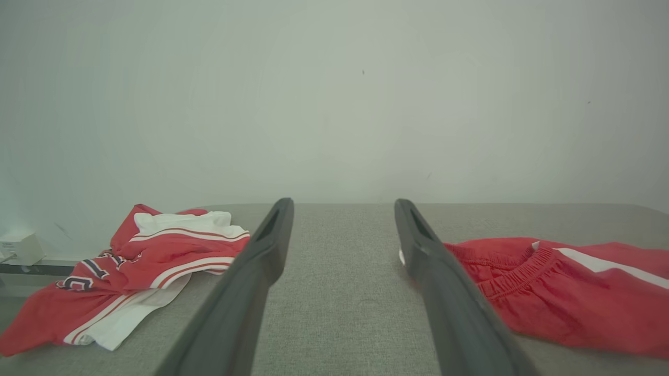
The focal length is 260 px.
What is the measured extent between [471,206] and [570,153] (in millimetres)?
410

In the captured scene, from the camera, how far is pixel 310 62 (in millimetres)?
564

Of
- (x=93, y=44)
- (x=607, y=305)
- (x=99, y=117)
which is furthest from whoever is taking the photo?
(x=99, y=117)

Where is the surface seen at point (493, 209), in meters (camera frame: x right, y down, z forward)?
(0.290, 0.054, 0.462)

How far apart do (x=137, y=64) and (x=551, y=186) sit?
1.07 meters

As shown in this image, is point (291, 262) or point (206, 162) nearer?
point (291, 262)

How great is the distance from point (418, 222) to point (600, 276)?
0.28 metres

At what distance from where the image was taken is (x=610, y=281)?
23.2 centimetres

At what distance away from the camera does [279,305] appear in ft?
0.86

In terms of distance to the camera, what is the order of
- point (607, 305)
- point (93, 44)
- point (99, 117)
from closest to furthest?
point (607, 305) < point (93, 44) < point (99, 117)

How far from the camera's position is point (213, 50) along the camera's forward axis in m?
0.55

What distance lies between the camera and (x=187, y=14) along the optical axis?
530 millimetres

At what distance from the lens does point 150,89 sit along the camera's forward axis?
1.898 ft

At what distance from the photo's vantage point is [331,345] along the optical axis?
0.22 metres

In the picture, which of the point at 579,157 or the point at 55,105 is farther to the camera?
the point at 579,157

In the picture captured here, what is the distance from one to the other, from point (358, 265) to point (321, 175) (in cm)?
36.5

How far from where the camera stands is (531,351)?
213 mm

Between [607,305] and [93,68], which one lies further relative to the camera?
[93,68]

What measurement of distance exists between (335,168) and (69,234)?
2.612 ft

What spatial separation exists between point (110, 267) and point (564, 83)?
2.987 feet

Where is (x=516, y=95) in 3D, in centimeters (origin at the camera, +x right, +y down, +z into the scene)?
(43.0, -19.9, 59.4)

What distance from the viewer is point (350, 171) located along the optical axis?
2.141ft

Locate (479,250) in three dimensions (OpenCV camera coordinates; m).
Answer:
(0.164, 0.081, 0.287)
